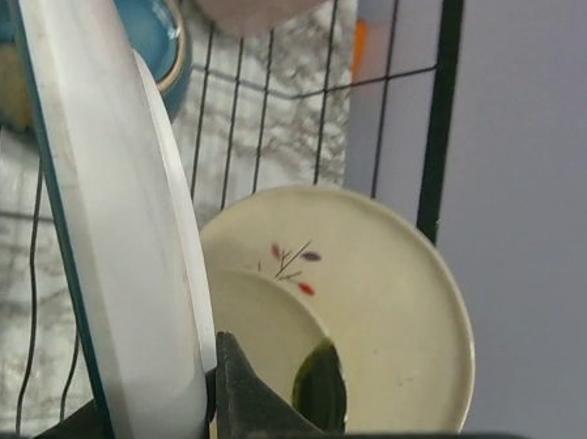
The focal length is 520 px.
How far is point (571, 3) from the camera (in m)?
0.345
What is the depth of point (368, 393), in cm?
30.1
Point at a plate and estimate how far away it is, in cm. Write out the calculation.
Position in the image: (373, 278)
Endpoints: (263, 192), (463, 422)
Span in pixels = √((463 - 263)² + (422 - 192)²) = 305 px
True span ≈ 17.7 cm
Depth = focal length × true span / span in pixels = 520 × 17.7 / 305 = 30.2 cm
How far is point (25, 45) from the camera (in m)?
0.065
